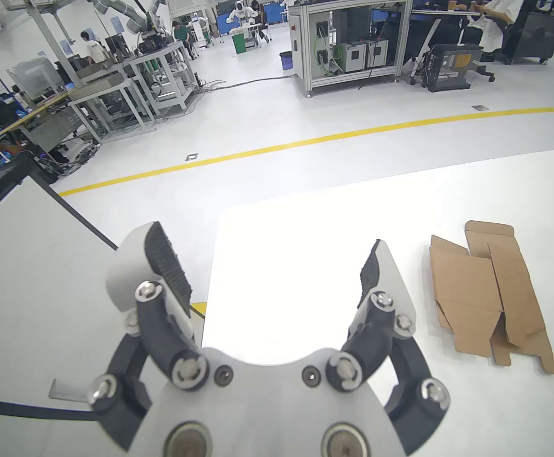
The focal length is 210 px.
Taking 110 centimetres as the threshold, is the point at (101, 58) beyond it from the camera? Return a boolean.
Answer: True
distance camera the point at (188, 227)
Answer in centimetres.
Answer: 142.3 centimetres.
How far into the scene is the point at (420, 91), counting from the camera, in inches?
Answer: 85.8 inches.
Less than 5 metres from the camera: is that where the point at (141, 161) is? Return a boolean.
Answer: True
